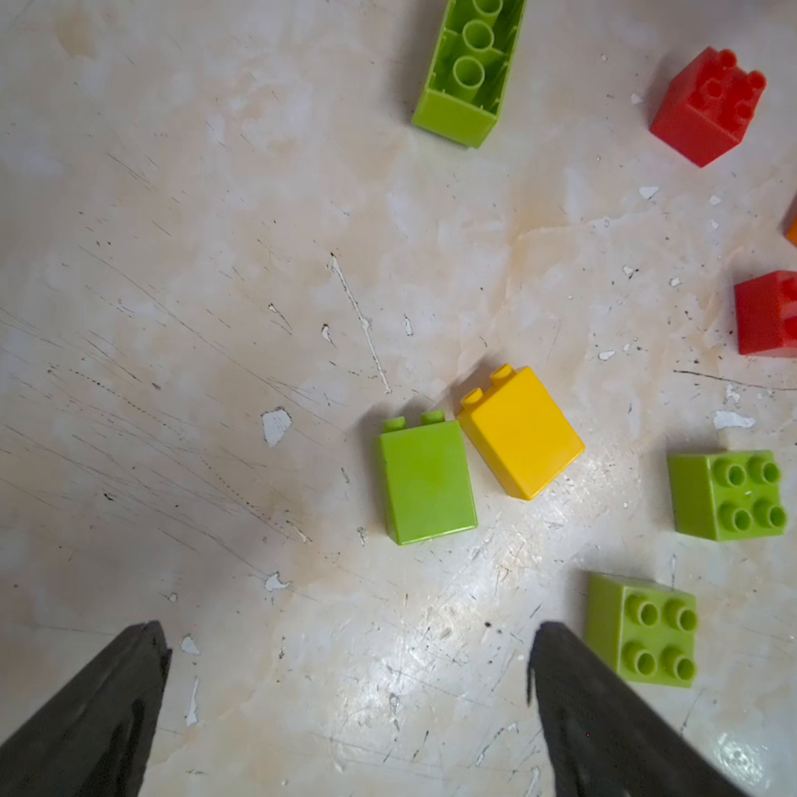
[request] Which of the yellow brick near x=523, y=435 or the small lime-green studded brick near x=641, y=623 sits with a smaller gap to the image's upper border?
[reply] the yellow brick
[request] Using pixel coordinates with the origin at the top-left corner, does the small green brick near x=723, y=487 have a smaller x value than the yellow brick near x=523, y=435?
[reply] no
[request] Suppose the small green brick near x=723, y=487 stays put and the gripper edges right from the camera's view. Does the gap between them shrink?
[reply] yes
